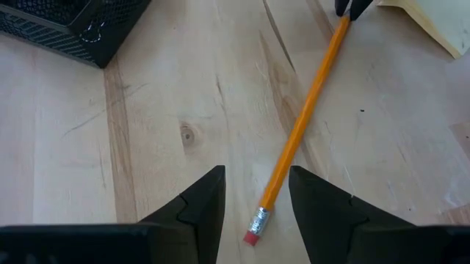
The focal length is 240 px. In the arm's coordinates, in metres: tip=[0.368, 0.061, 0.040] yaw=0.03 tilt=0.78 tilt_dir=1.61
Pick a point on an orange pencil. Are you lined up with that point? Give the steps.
Orange pencil: pixel (301, 130)
Where the gripper would land if lowered straight down: (255, 189)
Error right in the picture ~ 0.031 m
Error up in the picture ~ 0.036 m
Picture right, in the arm's axes = (cos(yaw), sin(yaw)) = (cos(0.03), sin(0.03)) = (1.000, 0.030)
Picture up, in the arm's axes = (-sin(yaw), cos(yaw)) = (-0.030, 1.000)
Move = error right * picture right + error up * picture up = 0.031 * (1.000, 0.030) + 0.036 * (-0.030, 1.000) = (0.030, 0.037) m
Goal = tip + move = (0.368, 0.061) + (0.030, 0.037) = (0.398, 0.098) m
Length of the move = sqrt(0.030**2 + 0.037**2) = 0.048 m
Lined up (within 0.02 m)? 0.048 >= 0.02, so no
